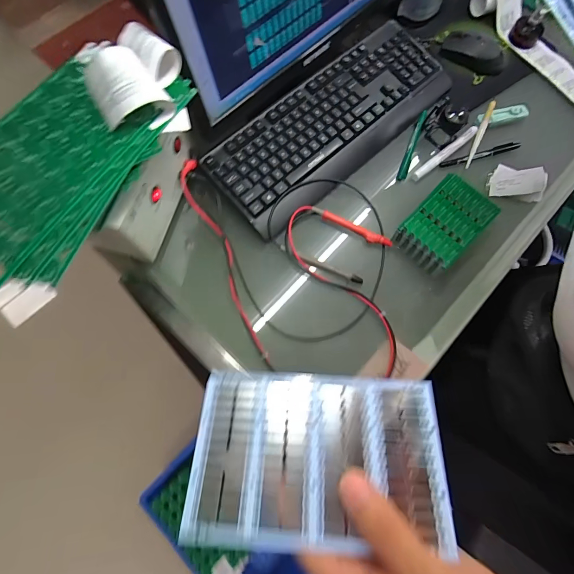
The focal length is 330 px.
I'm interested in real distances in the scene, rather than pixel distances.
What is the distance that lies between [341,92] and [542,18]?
386mm

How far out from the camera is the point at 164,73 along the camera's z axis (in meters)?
0.360

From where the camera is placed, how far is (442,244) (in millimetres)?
464

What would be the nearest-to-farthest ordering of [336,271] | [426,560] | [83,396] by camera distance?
[426,560]
[336,271]
[83,396]

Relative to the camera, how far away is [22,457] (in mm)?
534

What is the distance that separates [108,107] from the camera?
1.069ft

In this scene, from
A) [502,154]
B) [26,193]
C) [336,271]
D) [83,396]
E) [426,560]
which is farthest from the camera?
[83,396]

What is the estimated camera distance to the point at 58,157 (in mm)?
337

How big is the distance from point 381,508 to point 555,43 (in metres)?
0.809

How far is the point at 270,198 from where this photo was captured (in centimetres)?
48.7

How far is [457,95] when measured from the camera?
1.929 ft

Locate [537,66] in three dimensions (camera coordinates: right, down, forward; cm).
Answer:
(45.0, -39.7, 59.6)

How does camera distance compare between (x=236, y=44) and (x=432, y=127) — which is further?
(x=236, y=44)

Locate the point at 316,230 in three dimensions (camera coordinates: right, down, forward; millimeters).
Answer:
(60, -114, 663)

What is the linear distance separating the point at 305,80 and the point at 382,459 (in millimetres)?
538

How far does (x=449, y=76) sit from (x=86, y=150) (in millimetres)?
584

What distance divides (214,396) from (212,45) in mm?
658

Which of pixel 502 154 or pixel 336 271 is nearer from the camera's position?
pixel 336 271

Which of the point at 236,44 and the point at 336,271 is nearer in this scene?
the point at 336,271

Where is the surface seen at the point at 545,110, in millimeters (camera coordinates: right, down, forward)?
(426, -291, 546)

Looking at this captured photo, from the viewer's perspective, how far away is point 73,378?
59.8 centimetres

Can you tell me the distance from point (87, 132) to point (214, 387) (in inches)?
12.02

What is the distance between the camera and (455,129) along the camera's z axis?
514mm
